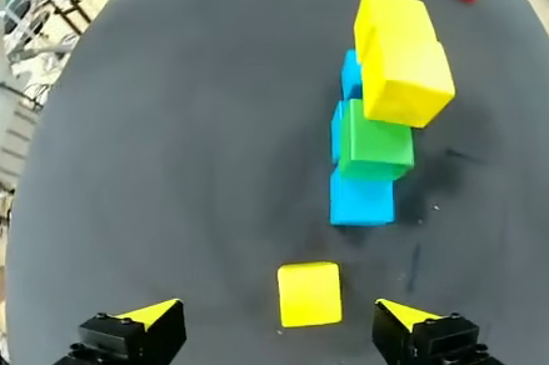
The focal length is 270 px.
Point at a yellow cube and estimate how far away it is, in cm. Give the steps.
Position in the image: (309, 288)
Edges: (279, 296), (339, 292)
Apparent size = √((339 - 279)² + (296 - 292)²) = 60 px
Actual size ≈ 2.9 cm
Depth = focal length × actual size / apparent size = 270 × 2.9 / 60 = 13.1 cm
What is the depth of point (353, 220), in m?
0.13
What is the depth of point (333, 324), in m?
0.15
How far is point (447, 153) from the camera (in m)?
0.16
